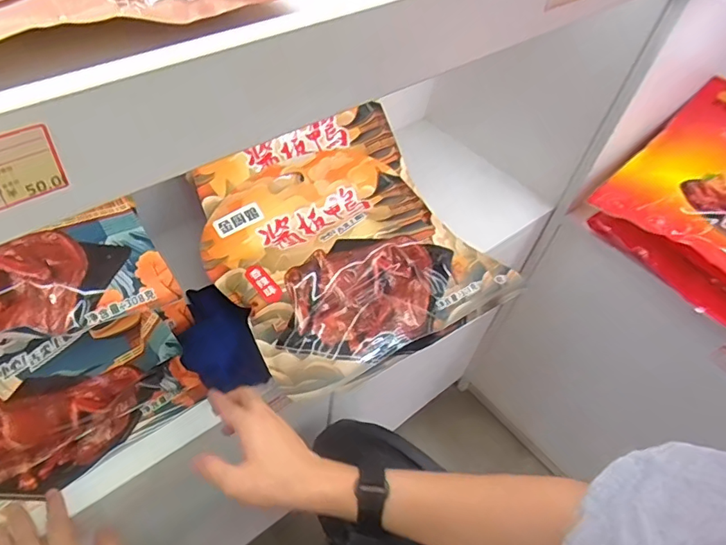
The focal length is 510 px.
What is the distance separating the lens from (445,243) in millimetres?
685

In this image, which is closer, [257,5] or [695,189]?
[257,5]

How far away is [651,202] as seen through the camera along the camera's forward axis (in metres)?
0.81

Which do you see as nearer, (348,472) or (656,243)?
(348,472)

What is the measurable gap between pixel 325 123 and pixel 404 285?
0.875 feet

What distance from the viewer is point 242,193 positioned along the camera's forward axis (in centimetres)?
65.3

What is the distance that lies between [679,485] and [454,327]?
1.043 ft

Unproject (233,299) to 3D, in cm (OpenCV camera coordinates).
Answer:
(-15.2, 3.3, 57.8)

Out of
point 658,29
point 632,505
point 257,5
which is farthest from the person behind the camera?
point 658,29

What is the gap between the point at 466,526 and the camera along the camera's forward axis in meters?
0.40

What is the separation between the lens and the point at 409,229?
2.253 ft

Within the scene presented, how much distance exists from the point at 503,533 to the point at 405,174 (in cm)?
51.6

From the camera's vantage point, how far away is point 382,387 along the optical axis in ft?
4.87

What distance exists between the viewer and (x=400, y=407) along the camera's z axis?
1.48 m

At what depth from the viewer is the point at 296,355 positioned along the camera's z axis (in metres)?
0.56

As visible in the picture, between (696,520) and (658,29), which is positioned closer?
(696,520)

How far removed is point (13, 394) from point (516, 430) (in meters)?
1.13

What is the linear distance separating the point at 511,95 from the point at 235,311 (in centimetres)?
57.0

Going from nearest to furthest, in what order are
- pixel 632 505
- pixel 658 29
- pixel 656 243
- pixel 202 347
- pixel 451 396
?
pixel 632 505
pixel 202 347
pixel 658 29
pixel 656 243
pixel 451 396

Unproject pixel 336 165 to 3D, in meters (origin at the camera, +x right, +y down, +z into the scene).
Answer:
(-0.040, -0.146, 0.711)

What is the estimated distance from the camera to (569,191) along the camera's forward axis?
870 mm

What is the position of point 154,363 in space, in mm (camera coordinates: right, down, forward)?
(-227, 99, 527)

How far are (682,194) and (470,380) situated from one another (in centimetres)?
67.8
